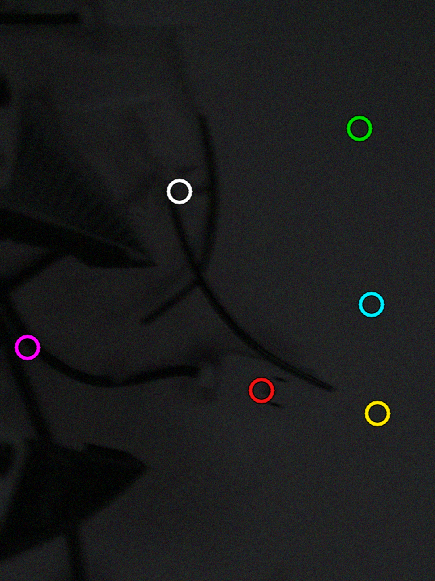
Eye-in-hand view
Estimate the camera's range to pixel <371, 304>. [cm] 23.4
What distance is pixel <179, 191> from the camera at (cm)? 20.3
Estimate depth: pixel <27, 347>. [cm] 18.6
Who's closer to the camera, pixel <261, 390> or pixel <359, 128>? pixel <261, 390>
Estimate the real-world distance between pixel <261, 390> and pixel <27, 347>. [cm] 10.8
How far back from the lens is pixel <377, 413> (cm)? 22.6
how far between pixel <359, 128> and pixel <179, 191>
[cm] 12.4
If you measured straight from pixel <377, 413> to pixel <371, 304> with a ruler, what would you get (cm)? 6.0
